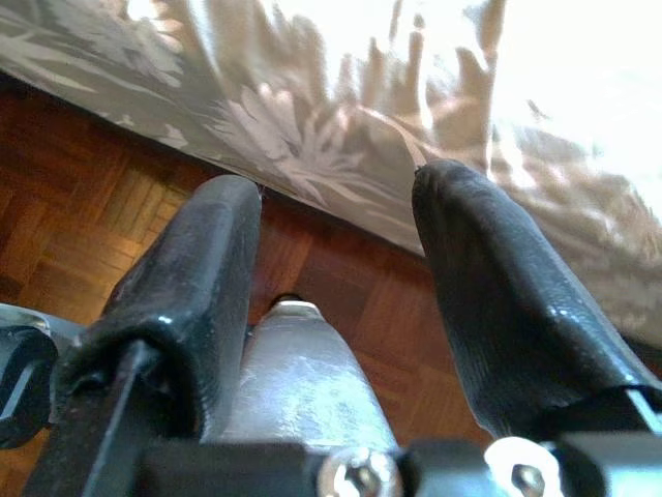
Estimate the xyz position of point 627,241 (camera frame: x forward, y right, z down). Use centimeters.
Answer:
(34.2, 25.3, -0.3)

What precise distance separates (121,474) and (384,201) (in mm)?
383

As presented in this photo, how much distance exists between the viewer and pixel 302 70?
0.973 ft

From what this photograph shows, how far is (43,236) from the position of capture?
68.0cm

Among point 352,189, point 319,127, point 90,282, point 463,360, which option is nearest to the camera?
point 463,360

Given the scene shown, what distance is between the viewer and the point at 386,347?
728 mm

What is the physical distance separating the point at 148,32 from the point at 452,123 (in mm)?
232

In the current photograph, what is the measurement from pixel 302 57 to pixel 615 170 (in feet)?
0.817

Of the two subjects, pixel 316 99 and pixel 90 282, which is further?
pixel 90 282

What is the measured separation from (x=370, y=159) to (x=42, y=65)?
35.2cm

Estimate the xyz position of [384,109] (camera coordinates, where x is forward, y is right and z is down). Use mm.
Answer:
(303, 42, -101)

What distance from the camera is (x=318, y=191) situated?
0.456 m

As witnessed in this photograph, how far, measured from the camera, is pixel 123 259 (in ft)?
2.264

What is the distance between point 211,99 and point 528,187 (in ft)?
0.890

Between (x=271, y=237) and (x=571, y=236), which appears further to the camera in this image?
(x=271, y=237)

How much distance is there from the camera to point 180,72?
327 millimetres

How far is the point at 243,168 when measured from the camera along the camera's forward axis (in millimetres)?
488

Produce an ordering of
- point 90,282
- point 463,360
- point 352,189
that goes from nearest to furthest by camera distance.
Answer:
point 463,360, point 352,189, point 90,282

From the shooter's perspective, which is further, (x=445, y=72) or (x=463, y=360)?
(x=445, y=72)

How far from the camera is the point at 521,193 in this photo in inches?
12.75

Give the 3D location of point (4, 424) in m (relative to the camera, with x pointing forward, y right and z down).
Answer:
(0.332, -0.261, 0.144)

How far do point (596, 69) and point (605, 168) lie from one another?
7.2cm

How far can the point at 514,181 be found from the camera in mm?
317
